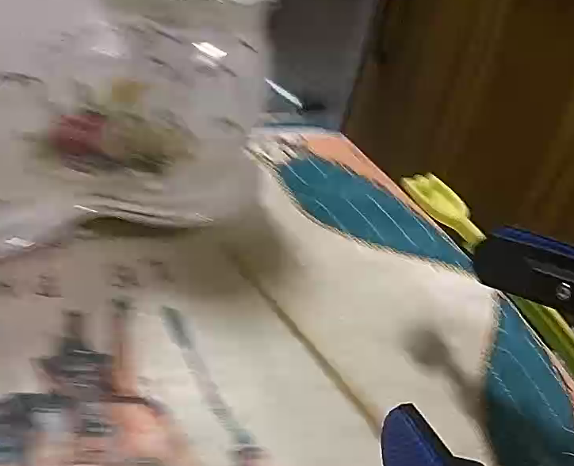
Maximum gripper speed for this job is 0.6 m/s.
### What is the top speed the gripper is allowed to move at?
0.6 m/s

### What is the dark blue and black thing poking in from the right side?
It looks like one of the gripper's own fingers.

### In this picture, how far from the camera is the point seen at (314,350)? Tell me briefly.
194 mm, roughly.

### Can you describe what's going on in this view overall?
The picture is a blurry close-up of a cream surface with printed pictures and a teal and orange border. A glossy white item with a floral design sits at the upper left, and parts of a dark blue and black gripper show at the right and bottom. Something yellow-green lies near the edge, with a brown wooden-looking surface behind it.

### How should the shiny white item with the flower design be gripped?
Gently, with light, steady pressure.

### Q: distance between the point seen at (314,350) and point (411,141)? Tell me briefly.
About 490 mm, straight-line.

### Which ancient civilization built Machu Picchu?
The Inca

